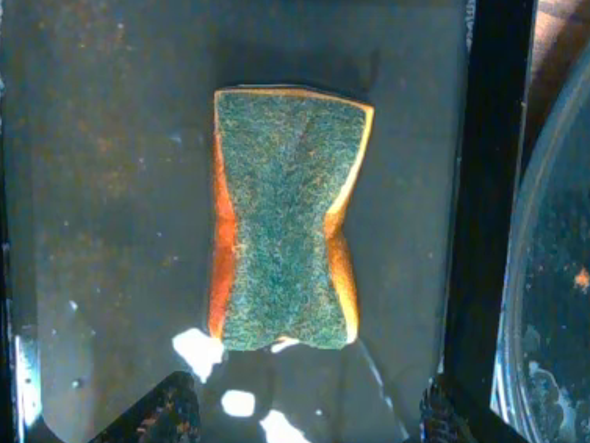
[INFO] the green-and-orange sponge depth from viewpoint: 168 mm
